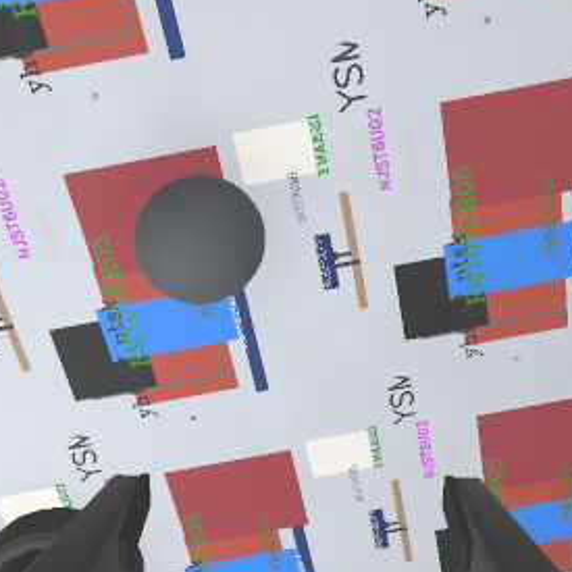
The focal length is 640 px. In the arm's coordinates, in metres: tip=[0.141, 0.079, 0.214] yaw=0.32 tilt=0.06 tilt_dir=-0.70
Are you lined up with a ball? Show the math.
Ball: at (200, 240)
Where the gripper would land: (290, 206)
Offset right in the image ~ -0.036 m
Offset up in the image ~ 0.005 m, after correcting for the viewing angle (in raw pixels, the point is below the landing spot)
Image right, in the arm's axes = (cos(yaw), sin(yaw)) = (cos(0.32), sin(0.32)) = (0.949, 0.315)
Image up, in the arm's axes = (-sin(yaw), cos(yaw)) = (-0.315, 0.949)
Move = offset right * image right + offset up * image up = -0.036 * (0.949, 0.315) + 0.005 * (-0.315, 0.949) = (-0.036, -0.007) m
New position = tip + move = (0.141, 0.079) + (-0.036, -0.007) = (0.105, 0.072) m
Length of the move = sqrt((-0.036)**2 + (-0.007)**2) = 0.037 m
Lined up (within 0.02 m)? 0.037 >= 0.02, so no
